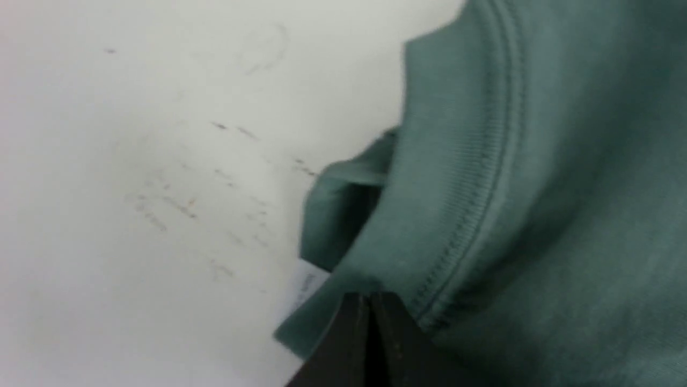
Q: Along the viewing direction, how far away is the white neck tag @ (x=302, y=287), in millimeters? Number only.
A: 153
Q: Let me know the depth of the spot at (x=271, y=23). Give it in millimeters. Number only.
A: 188
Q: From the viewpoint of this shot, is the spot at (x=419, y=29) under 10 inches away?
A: Yes
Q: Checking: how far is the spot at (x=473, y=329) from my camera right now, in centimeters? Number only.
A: 11.5
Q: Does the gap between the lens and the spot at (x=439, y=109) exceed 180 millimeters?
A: No
